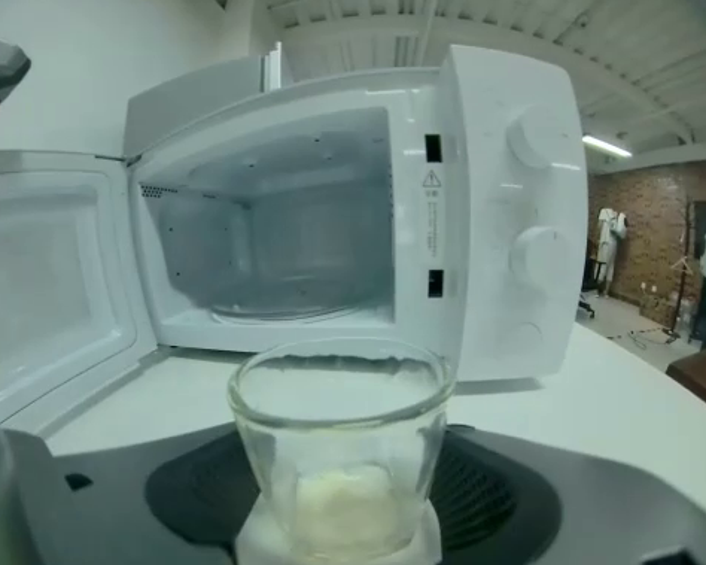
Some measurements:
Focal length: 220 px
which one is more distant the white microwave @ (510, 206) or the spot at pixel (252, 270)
The spot at pixel (252, 270) is further.
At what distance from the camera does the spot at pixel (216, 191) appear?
33.9cm from the camera.
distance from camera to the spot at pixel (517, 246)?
The depth is 13.0cm.
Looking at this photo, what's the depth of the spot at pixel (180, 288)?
Depth: 28.9cm.
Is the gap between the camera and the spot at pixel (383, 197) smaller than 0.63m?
yes
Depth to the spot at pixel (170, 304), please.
26.7cm from the camera.
